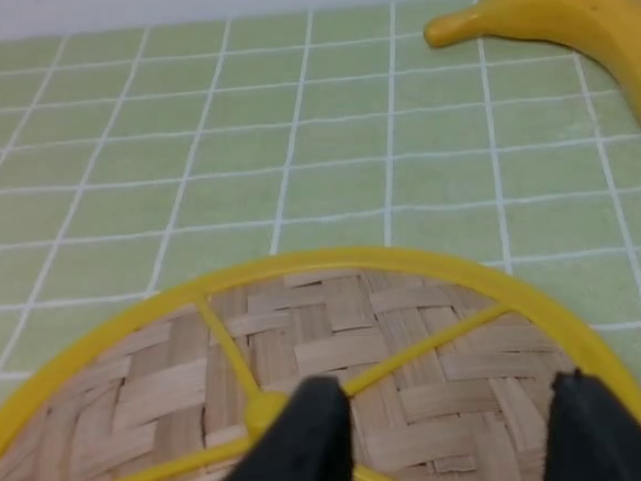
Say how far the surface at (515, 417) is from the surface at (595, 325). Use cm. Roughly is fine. 7 cm.
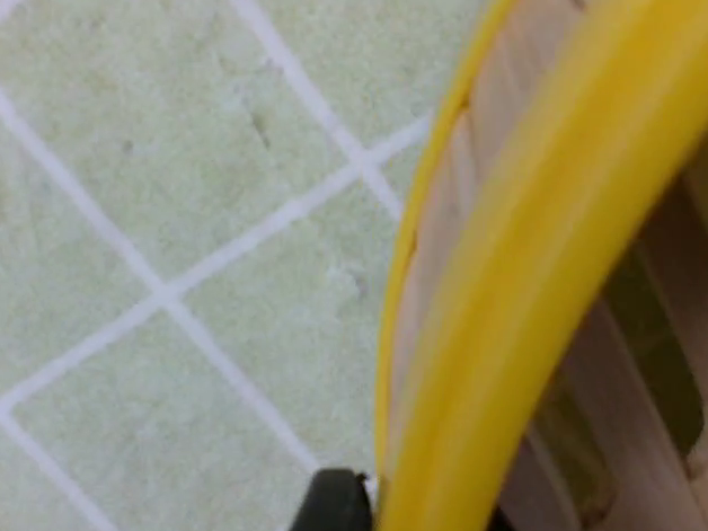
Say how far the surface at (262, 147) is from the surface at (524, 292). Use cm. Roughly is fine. 8 cm.
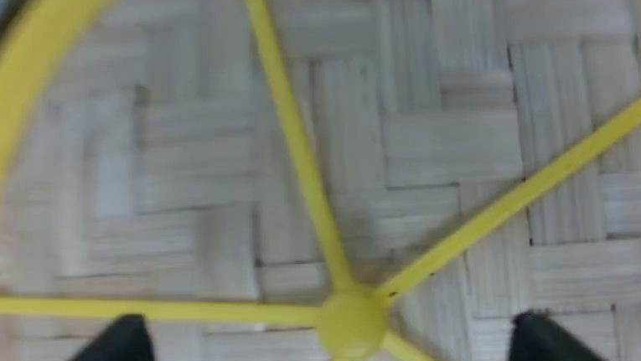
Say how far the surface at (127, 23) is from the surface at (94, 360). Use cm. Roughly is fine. 14 cm.
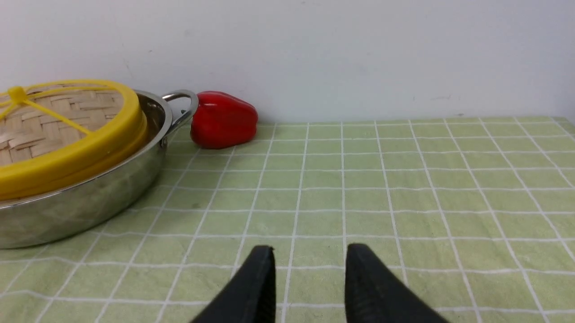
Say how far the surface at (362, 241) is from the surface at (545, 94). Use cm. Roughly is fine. 37 cm.
